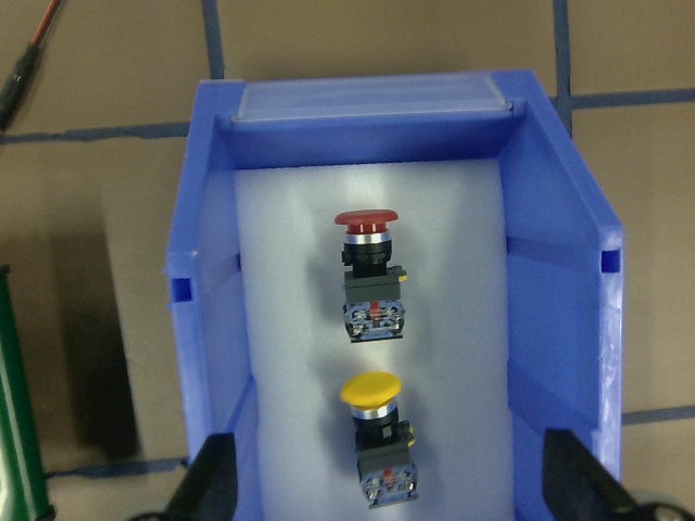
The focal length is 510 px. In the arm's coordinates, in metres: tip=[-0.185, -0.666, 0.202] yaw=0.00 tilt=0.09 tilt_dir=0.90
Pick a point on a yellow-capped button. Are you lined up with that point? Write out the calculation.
Yellow-capped button: pixel (367, 391)
Going straight down, the gripper lands at: (357, 347)
Offset right in the image ≈ 0.006 m
Offset up in the image ≈ -0.029 m
Image right, in the arm's axes = (cos(yaw), sin(yaw)) = (cos(0.00), sin(0.00)) = (1.000, 0.000)
Image up, in the arm's axes = (-sin(yaw), cos(yaw)) = (0.000, 1.000)
Move = offset right × image right + offset up × image up = 0.006 × (1.000, 0.000) + (-0.029) × (0.000, 1.000) = (0.006, -0.029) m
New position = tip + move = (-0.185, -0.666) + (0.006, -0.029) = (-0.179, -0.695) m
Distance to move = √(0.006² + (-0.029)²) = 0.030 m
Lined up (within 0.02 m)? 0.030 ≥ 0.02, so no
